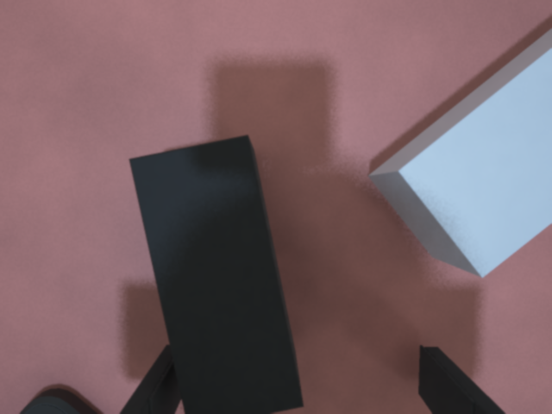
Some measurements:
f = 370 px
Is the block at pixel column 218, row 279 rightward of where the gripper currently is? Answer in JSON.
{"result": false}
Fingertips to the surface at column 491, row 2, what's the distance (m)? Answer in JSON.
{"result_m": 0.140}
